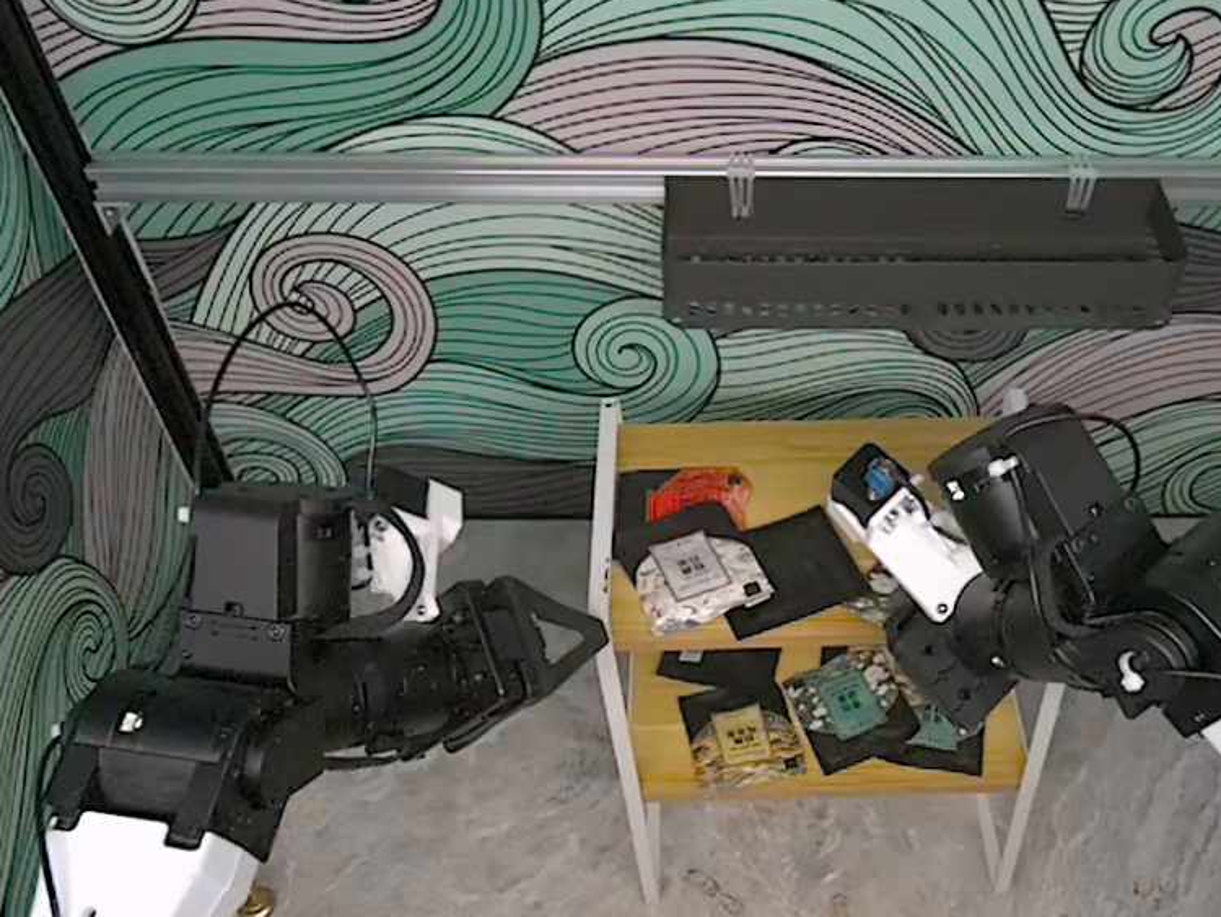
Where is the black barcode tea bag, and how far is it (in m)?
(735, 686), 0.901 m
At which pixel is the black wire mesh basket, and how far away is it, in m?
(757, 251), 0.971 m
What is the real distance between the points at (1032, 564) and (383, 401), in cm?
81.8
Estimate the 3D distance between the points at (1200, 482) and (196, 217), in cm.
100.5
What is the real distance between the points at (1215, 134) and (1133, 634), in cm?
69.2
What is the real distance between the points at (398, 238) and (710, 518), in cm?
47.2
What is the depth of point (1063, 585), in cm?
51.3
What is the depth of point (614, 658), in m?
0.72
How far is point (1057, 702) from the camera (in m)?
0.76
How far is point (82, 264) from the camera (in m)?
1.01
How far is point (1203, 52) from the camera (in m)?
0.92
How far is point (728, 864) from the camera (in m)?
0.99
